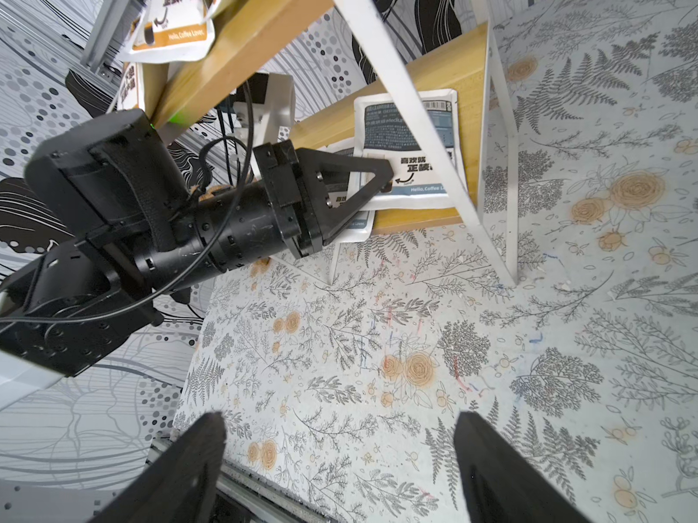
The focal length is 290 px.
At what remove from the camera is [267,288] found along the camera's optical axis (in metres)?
0.640

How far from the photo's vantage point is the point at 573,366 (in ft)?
0.950

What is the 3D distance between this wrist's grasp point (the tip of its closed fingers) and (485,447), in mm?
42

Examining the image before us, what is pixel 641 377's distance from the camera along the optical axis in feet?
0.855

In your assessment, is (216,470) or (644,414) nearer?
(216,470)

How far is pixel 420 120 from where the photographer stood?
153mm

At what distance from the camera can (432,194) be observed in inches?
9.47

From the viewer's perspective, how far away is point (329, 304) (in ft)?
1.669

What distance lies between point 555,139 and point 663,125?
92mm

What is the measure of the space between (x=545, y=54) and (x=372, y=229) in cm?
38.7

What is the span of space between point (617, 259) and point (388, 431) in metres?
0.304

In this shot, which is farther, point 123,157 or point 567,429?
point 567,429

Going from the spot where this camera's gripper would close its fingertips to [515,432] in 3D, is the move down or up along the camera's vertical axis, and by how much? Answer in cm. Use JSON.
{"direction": "down", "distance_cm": 10.8}

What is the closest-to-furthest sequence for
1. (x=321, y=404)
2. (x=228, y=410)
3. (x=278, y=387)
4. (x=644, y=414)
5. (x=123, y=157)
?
1. (x=123, y=157)
2. (x=644, y=414)
3. (x=321, y=404)
4. (x=278, y=387)
5. (x=228, y=410)

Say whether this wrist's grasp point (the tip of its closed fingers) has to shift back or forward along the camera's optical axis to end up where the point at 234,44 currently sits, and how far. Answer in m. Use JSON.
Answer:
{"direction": "forward", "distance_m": 0.061}

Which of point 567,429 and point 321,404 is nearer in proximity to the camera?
point 567,429

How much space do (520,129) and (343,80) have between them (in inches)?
15.61

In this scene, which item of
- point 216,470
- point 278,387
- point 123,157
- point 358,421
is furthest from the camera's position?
point 278,387

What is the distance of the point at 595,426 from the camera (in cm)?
26.6

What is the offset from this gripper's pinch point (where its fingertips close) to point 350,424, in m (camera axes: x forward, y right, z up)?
(0.311, 0.003, -0.160)

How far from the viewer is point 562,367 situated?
29.3cm

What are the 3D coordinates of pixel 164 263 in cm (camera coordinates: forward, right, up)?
(21.2, -13.7, -0.1)

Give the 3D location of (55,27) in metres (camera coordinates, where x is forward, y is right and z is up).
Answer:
(0.608, -0.634, 0.472)

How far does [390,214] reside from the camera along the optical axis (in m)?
0.268

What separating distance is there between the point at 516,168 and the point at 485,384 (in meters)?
0.257

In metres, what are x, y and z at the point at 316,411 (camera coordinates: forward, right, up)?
(0.447, -0.051, -0.214)

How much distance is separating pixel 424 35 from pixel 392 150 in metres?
0.415
